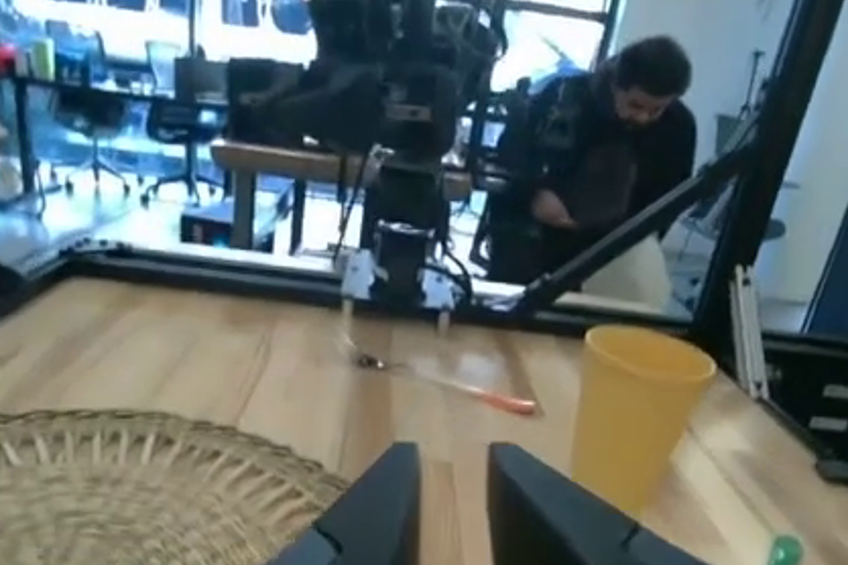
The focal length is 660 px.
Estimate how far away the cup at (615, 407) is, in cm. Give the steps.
Actual span ≈ 6.7 cm
Endpoints: (580, 391), (679, 438)
Apparent span = √((679 − 580)² + (438 − 391)²) = 110 px
Distance = focal length × actual span / apparent span = 660 × 6.7 / 110 = 40.2 cm
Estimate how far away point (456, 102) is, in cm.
49.3
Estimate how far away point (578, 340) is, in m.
0.76
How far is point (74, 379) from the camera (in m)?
0.51
